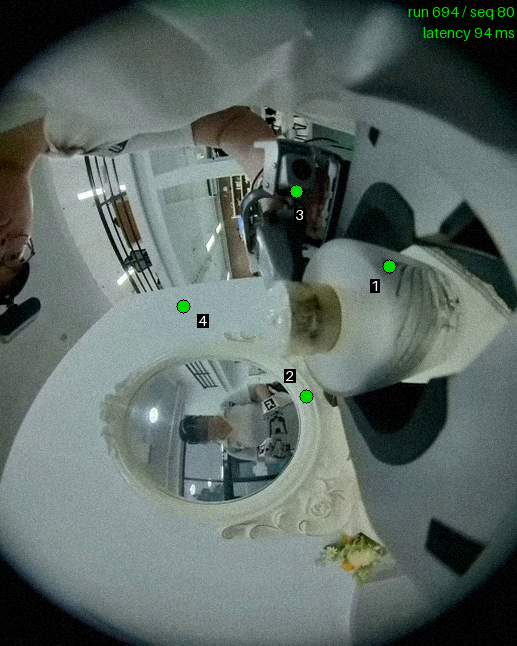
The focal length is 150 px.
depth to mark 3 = 11 centimeters
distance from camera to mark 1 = 5 centimeters
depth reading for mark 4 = 76 centimeters
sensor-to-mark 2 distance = 38 centimeters
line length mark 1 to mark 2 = 41 centimeters
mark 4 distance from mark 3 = 78 centimeters
